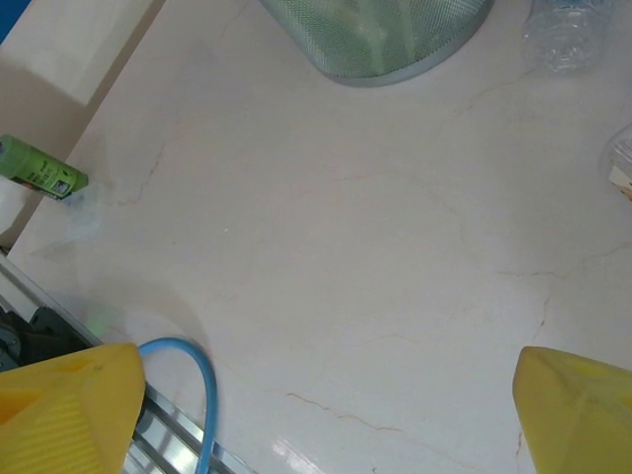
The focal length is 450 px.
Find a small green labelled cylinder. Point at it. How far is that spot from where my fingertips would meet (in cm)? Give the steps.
Where the fingertips would meet: at (329, 367), depth ≈ 9.4 cm
Small green labelled cylinder: at (34, 166), depth ≈ 54.3 cm
Ahead = object depth − fingertip depth = 54.3 − 9.4 = 44.9 cm
Right of the fingertips ≈ -35.8 cm
Down from the fingertips ≈ -8.6 cm
Total distance = √(ahead² + right² + down²) = √(44.9² + (-35.8)² + (-8.6)²) = 58.1 cm
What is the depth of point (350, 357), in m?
0.346
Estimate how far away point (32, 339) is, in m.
0.428
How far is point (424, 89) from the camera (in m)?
0.414
